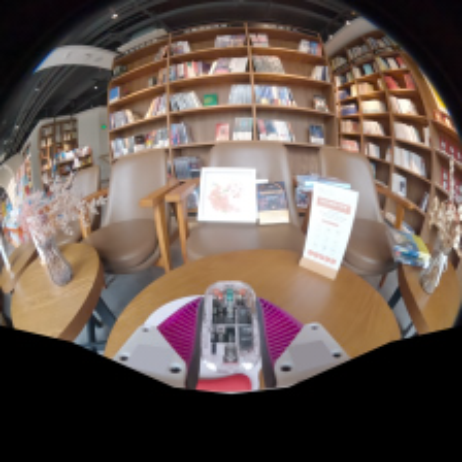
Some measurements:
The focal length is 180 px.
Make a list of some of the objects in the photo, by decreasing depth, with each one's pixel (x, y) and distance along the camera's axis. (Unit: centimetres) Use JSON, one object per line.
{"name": "book", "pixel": [221, 133], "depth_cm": 183.8}
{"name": "book", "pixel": [316, 133], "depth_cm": 161.4}
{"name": "book", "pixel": [209, 100], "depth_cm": 161.4}
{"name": "book", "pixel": [244, 126], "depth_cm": 159.8}
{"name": "book", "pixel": [318, 102], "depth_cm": 139.7}
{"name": "brown leather chair", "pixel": [87, 180], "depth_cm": 99.8}
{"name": "brown leather chair", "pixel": [269, 159], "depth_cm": 95.3}
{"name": "white framed picture", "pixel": [227, 194], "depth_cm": 93.7}
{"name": "book", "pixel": [273, 205], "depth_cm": 89.8}
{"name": "brown leather chair", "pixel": [133, 236], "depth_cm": 83.5}
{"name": "brown leather chair", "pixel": [368, 252], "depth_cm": 61.8}
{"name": "white sign with wooden base", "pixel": [333, 211], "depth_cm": 35.4}

